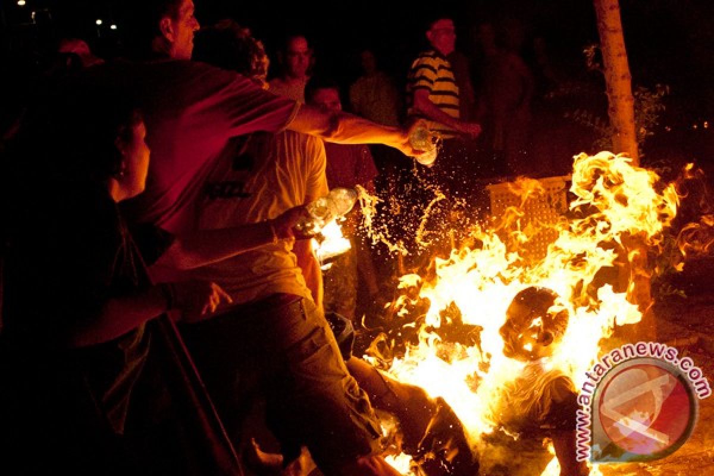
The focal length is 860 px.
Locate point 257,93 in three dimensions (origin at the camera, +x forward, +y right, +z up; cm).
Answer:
(384, -45, 65)

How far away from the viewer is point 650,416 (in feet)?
15.5

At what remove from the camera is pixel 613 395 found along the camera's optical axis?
4629mm

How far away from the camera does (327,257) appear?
4.68m

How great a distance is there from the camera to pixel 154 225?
3465 millimetres

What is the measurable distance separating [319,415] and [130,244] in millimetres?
1132

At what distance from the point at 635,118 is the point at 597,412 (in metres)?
4.55

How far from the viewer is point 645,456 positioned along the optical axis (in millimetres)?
4809

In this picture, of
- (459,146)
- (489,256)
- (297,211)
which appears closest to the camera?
(297,211)

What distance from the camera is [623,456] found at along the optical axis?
474 cm

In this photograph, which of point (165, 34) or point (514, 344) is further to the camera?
point (514, 344)

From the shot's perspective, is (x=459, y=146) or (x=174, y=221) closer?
(x=174, y=221)

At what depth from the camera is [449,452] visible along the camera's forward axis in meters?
4.55

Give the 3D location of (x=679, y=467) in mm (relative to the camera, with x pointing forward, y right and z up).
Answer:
(4820, 1820, -1296)

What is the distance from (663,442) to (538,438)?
0.72 meters

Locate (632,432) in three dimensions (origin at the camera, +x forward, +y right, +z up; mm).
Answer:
(4727, 1524, -1077)

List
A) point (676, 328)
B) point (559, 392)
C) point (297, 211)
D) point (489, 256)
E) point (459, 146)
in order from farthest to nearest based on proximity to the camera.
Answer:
point (459, 146) > point (676, 328) > point (489, 256) > point (559, 392) > point (297, 211)

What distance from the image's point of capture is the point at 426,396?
4652mm

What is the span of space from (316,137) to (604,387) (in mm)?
2054

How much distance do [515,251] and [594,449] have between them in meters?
2.51

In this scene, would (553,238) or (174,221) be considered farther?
(553,238)

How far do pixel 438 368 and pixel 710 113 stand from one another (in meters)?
8.73

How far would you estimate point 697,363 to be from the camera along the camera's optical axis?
6.54 meters
